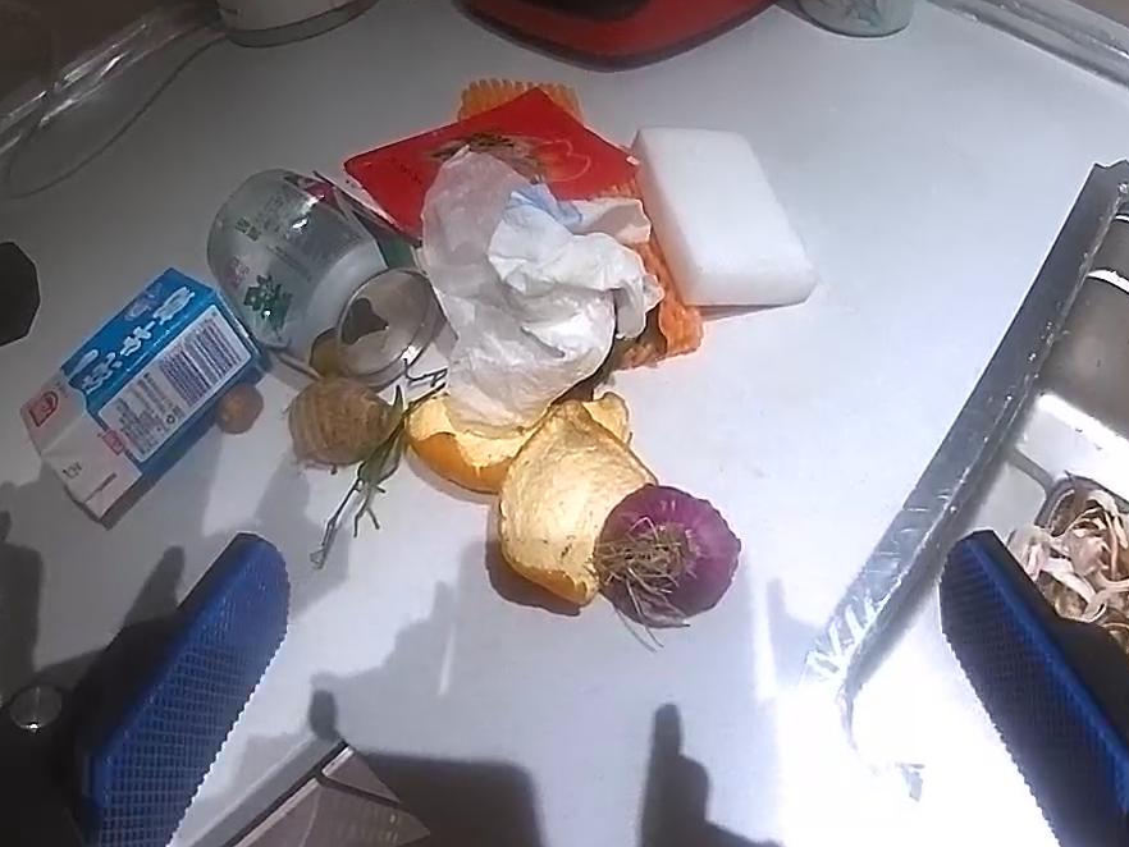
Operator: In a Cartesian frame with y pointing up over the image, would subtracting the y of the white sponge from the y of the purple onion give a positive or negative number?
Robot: Negative
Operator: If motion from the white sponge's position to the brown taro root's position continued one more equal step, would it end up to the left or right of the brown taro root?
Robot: Left
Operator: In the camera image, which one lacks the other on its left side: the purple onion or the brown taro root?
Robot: The brown taro root
